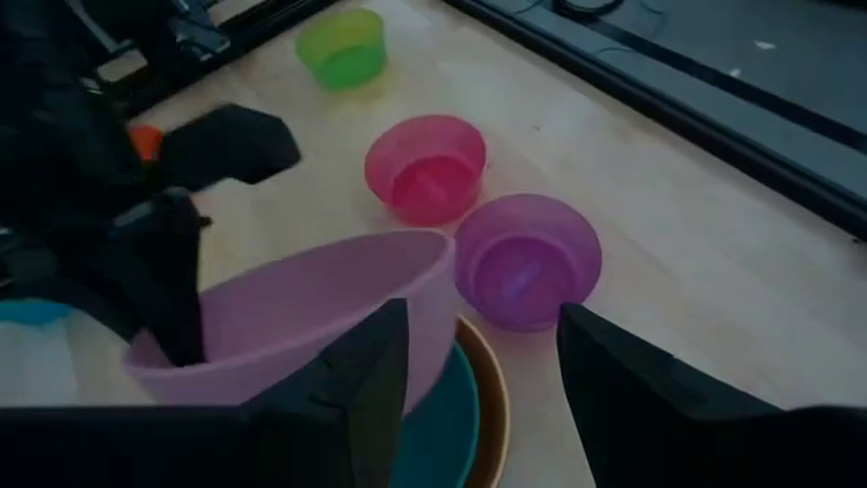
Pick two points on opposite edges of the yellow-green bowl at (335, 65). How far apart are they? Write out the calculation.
Actual size: about 11.7 cm
Edges: (299, 57), (384, 43)
Apparent size = sqrt((384 - 299)^2 + (57 - 43)^2) = 86 px
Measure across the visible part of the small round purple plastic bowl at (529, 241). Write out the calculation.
Actual size: about 11.7 cm
Edges: (469, 302), (580, 216)
Apparent size = sqrt((580 - 469)^2 + (302 - 216)^2) = 140 px
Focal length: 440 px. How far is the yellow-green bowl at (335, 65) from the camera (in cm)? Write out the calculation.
Depth = focal length * actual size / apparent size = 440 * 11.7 / 86 = 59.9 cm
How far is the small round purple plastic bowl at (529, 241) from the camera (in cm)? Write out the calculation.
Depth = focal length * actual size / apparent size = 440 * 11.7 / 140 = 36.8 cm
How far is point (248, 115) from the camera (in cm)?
18.7
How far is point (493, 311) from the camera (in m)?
0.370
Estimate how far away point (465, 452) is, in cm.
24.1
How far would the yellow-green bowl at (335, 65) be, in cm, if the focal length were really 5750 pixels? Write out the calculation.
Depth = focal length * actual size / apparent size = 5750 * 11.7 / 86 = 782.3 cm
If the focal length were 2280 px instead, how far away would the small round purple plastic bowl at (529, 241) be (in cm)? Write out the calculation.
Depth = focal length * actual size / apparent size = 2280 * 11.7 / 140 = 190.5 cm
